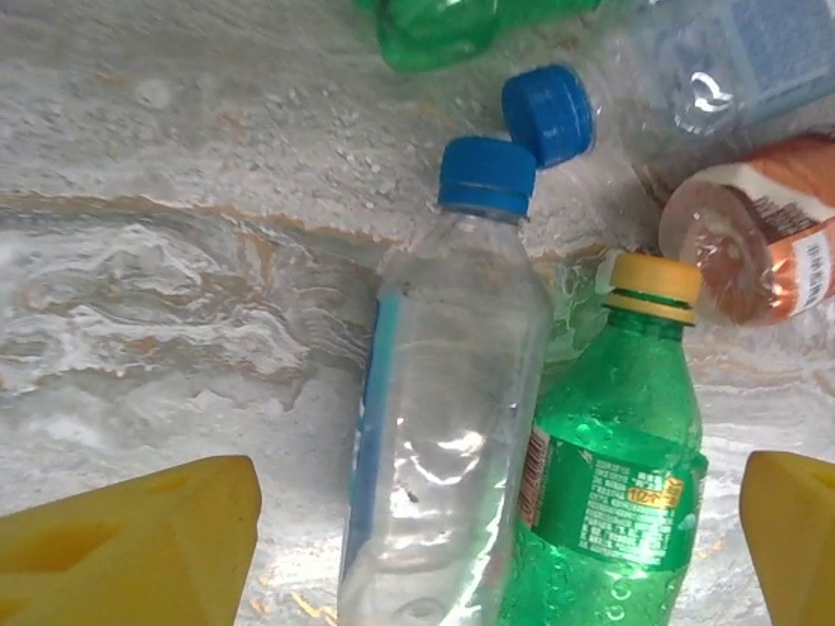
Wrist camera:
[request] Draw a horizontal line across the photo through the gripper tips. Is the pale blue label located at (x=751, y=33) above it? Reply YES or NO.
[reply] YES
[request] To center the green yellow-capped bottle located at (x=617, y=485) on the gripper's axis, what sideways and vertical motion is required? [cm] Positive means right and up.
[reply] 3.6, -6.3
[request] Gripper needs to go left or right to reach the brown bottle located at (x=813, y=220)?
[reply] right
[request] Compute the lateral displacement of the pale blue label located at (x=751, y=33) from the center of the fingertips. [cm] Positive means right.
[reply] 7.9
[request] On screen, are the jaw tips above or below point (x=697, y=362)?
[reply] below
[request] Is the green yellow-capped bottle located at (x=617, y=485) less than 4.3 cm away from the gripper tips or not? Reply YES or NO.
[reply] NO
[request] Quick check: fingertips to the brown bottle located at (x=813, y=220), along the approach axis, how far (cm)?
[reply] 10.4
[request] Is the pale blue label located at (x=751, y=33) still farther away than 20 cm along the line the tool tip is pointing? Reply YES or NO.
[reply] NO
